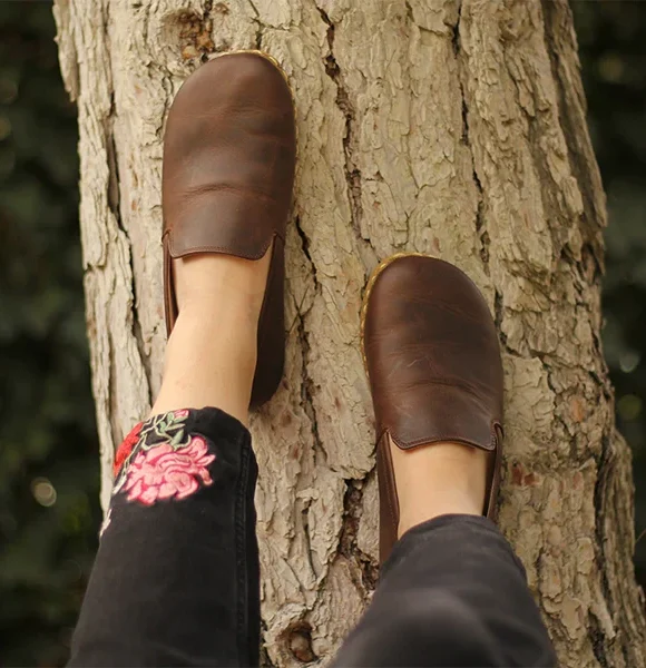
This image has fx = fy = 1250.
length of the brown leather loafer seen at (233, 185):
9.6 inches
the brown leather loafer seen at (233, 185) est. width:
3.6 inches
